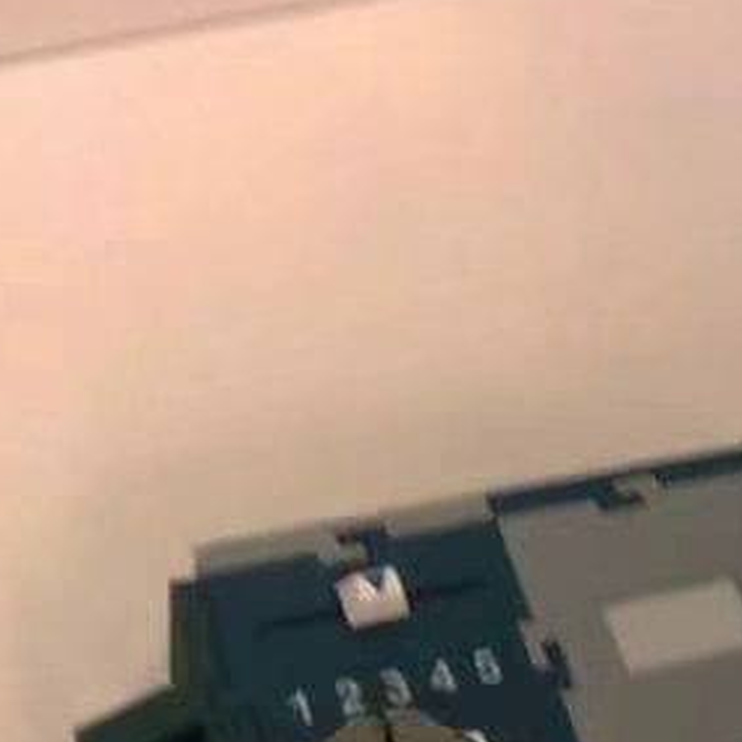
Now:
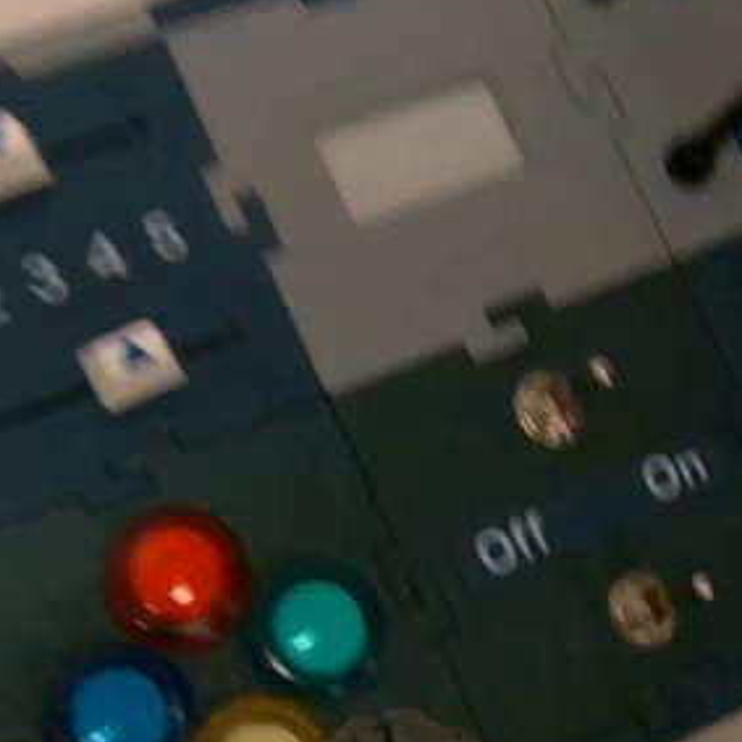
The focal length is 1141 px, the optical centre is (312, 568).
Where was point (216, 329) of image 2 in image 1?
[521, 739]
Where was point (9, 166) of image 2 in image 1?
[383, 602]
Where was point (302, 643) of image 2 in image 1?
out of view
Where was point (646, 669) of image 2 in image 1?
out of view
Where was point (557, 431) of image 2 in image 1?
out of view
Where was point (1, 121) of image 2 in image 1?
[385, 569]
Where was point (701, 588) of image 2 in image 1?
out of view
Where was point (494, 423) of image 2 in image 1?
out of view
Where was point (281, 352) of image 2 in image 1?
out of view
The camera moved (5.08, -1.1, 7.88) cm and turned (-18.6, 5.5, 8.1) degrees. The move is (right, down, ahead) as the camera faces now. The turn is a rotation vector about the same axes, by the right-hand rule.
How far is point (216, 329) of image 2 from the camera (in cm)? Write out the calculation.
Match in image 1: (521, 739)
Lens distortion: small
With the camera's turn undone = (521, 739) rotated by (18.6, -5.5, -8.1) degrees = (406, 343)
Shift in x = 406 - 216 = 190 px
Pixels from centre = 406 - 312 = 94 px
Depth = (focal length * move right - pixels from centre * move ahead) / shift = (1141 * 5.08 - 94 * 7.88) / 190 = (5796.28 - 740.72) / 190 = 5055.56 / 190 = 26.6 cm
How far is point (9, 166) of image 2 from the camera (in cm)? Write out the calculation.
Match in image 1: (383, 602)
Lens distortion: small
With the camera's turn undone = (383, 602) rotated by (18.6, -5.5, -8.1) degrees = (251, 220)
Shift in x = 251 - 9 = 242 px
Pixels from centre = 251 - 312 = -61 px
Depth = (focal length * move right - pixels from centre * move ahead) / shift = (1141 * 5.08 - (-61) * 7.88) / 242 = (5796.28 - (-480.68)) / 242 = 6276.96 / 242 = 25.9 cm
